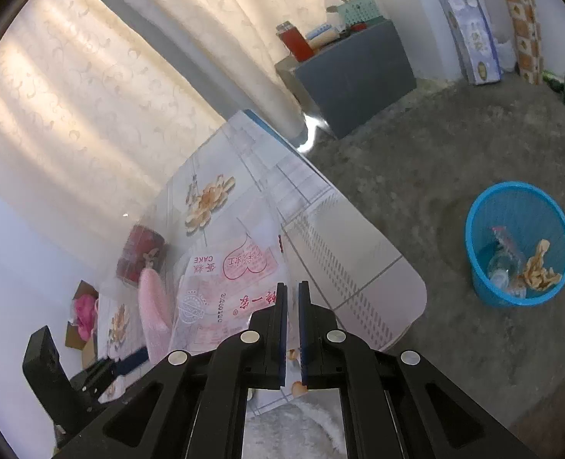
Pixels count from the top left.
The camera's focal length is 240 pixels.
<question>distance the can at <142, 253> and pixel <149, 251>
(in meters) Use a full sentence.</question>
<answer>The Euclidean distance from the can at <142, 253> to pixel <149, 251> measures 0.016 meters.</answer>
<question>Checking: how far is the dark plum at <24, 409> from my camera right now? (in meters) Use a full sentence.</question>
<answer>I don't see any dark plum in this image.</answer>
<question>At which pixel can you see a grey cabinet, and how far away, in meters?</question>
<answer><351, 77>, 0.793 meters</answer>
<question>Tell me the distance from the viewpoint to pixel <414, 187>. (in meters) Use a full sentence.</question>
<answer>By my estimate, pixel <414, 187> is 0.646 meters from the camera.</answer>
